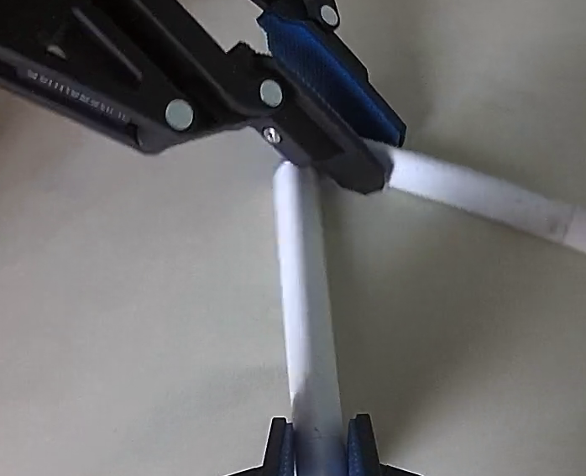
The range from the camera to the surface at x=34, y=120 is 0.216 m.
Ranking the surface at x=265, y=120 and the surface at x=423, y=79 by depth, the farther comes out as the surface at x=423, y=79.
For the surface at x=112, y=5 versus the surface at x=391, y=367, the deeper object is the surface at x=391, y=367.
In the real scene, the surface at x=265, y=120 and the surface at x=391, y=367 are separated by 0.076 m, point to point.
